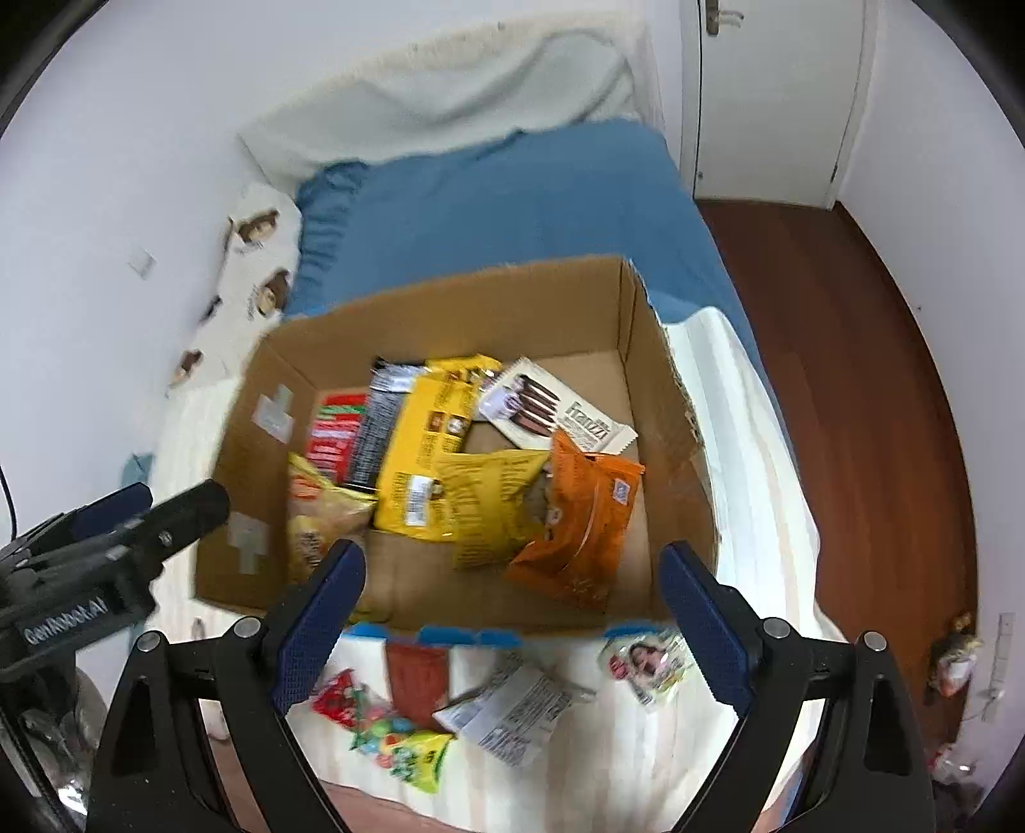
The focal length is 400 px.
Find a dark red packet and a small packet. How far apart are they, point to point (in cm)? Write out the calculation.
Dark red packet: pixel (418, 672), depth ≈ 25.9 cm
Small packet: pixel (571, 562), depth ≈ 23.8 cm
Gap across the image ≈ 15.0 cm
Depth gap = 25.9 − 23.8 = 2.1 cm
Distance = √(gap across the image² + depth gap²) = √(15.0² + 2.1²) = 15.1 cm
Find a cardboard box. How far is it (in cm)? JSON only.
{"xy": [582, 316], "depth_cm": 31.7}
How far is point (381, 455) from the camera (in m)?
0.306
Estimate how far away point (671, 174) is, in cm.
87.3
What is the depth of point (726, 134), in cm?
109.5
